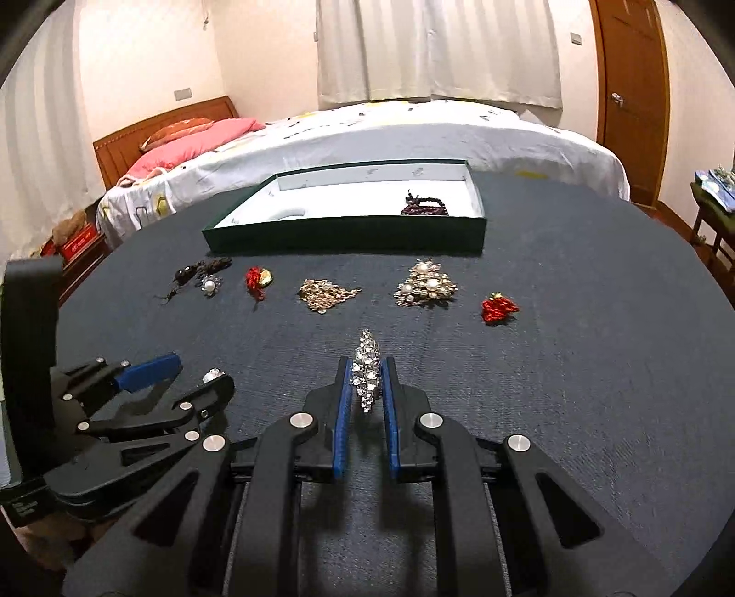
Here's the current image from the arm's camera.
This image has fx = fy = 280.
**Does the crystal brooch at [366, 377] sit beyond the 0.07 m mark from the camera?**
Yep.

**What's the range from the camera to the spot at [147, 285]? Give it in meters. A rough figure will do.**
0.31 m.

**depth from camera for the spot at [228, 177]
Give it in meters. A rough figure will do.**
0.68 m.

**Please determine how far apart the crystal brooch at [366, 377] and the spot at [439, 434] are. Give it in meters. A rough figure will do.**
0.05 m.

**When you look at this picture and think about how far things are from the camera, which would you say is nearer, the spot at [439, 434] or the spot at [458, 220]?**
The spot at [439, 434].

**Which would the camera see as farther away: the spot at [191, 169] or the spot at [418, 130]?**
The spot at [191, 169].

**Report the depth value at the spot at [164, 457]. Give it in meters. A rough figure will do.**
0.08 m.

